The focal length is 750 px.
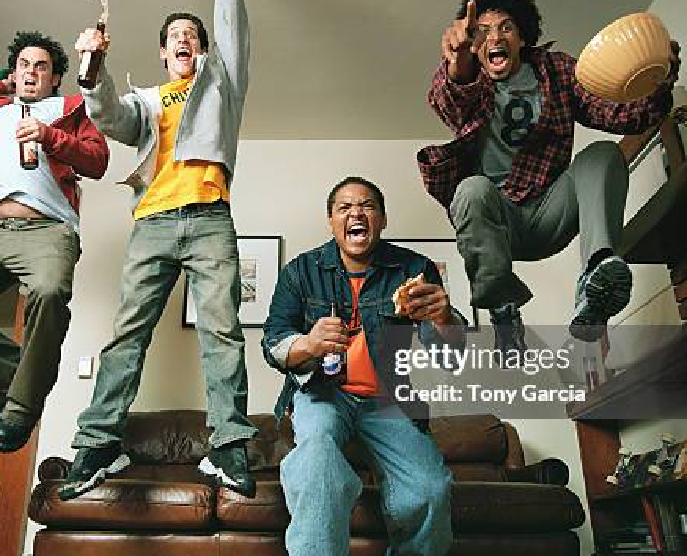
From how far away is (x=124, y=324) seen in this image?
7.83 feet

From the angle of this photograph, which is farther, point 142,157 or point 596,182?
point 142,157

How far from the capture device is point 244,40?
2666 mm

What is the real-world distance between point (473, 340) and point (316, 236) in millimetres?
1892

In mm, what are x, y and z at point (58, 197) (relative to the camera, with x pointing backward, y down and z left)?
(-2629, -290, 1022)

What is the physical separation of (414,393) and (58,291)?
1.18 metres

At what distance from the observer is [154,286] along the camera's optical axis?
2432 mm

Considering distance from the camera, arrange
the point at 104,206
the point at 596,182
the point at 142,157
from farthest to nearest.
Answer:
the point at 104,206 > the point at 142,157 > the point at 596,182

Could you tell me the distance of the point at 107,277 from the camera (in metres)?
4.03

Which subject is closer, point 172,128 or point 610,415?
point 172,128

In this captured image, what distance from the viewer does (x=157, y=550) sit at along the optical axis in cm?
263

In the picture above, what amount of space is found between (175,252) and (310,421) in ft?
2.49

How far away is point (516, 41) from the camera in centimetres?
235

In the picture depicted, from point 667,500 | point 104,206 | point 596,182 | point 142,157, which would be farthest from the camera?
point 104,206

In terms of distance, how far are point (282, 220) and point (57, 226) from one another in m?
1.79

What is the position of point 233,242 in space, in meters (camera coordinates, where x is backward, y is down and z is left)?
(-2.44, -0.12, 0.36)

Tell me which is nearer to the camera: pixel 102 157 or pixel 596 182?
pixel 596 182

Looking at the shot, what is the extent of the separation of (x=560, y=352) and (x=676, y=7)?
5.42 ft

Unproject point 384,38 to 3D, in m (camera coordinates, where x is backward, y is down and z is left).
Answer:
(-3.61, -1.16, -0.20)

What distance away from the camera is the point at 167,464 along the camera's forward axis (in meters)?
3.40

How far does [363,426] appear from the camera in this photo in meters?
2.17

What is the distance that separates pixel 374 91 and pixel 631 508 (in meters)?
2.33

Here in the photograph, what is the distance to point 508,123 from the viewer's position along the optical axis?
7.60ft
